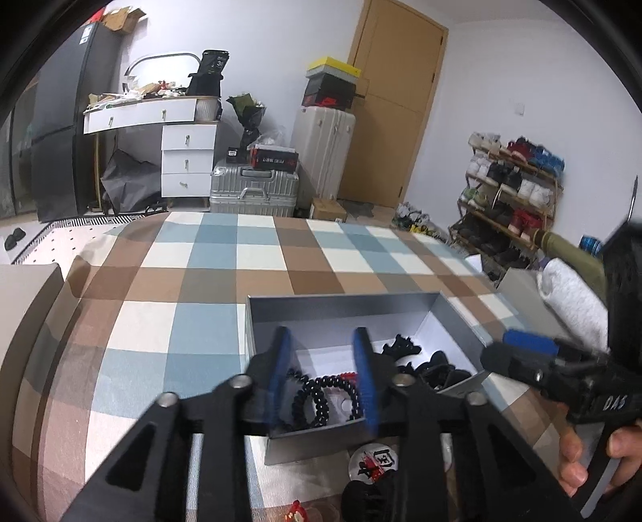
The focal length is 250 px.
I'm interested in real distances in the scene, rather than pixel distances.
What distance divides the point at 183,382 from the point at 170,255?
0.614ft

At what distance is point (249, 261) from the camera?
1.014 feet

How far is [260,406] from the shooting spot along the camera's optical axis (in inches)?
2.74

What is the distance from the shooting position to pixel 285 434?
90 mm

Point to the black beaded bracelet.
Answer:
(310, 396)

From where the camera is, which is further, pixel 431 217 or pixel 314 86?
pixel 431 217

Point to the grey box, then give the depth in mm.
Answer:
[341, 311], 196 mm

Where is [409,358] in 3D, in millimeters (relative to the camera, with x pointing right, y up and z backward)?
(85, -82, -221)

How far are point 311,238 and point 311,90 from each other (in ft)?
4.987

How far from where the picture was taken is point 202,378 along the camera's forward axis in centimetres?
16.3

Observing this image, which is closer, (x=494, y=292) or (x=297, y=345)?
(x=297, y=345)

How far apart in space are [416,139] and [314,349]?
242.4 cm

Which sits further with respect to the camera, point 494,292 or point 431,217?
point 431,217

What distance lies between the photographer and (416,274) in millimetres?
386

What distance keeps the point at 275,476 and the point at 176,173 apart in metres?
1.578

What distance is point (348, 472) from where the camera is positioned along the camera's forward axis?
0.126 meters

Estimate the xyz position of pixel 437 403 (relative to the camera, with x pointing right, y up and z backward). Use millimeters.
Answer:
(38, -42, -67)

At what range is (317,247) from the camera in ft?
1.252

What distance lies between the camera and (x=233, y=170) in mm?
1128
